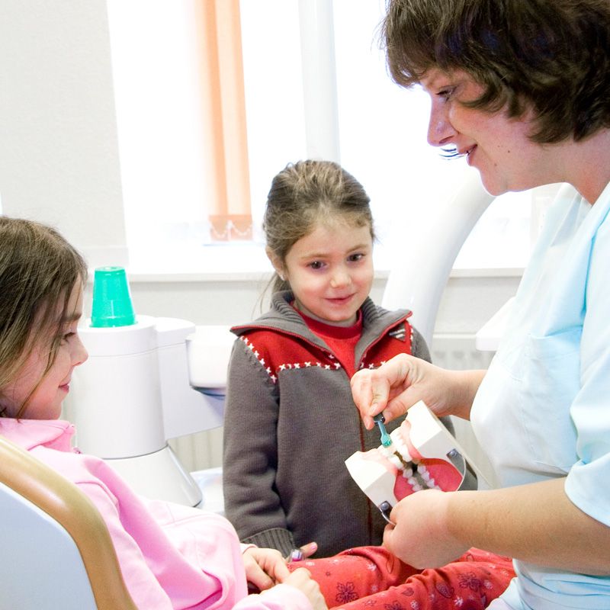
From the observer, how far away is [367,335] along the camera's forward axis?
1.40 m

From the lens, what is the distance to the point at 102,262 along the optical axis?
7.73 ft

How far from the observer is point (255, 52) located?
2369 mm

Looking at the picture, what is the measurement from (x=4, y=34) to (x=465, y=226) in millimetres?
1571

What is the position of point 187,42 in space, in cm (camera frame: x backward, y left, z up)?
(-238, 34, 76)

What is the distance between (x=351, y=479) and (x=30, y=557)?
74 cm

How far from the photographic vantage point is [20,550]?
0.66m

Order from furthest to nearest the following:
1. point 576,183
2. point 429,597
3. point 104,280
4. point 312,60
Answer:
point 312,60 > point 104,280 > point 429,597 > point 576,183

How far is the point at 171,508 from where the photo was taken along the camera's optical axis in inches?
41.2

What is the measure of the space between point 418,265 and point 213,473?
0.63m

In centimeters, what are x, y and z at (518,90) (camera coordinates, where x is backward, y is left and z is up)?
(-79, -21, 21)

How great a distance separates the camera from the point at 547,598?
33.9 inches

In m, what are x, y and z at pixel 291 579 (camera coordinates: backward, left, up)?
(-1.00, 0.02, -0.33)

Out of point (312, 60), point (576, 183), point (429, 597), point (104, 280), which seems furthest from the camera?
point (312, 60)

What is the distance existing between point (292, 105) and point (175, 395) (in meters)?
1.20

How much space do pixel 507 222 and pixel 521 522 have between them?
5.60 feet

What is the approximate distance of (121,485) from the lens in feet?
2.73

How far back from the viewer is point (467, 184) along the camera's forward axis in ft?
4.43

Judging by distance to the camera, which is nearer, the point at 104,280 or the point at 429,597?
the point at 429,597

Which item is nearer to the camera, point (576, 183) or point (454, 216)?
point (576, 183)

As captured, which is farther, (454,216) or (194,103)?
(194,103)

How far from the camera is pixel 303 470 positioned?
1328 millimetres

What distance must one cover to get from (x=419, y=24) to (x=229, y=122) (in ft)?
5.36
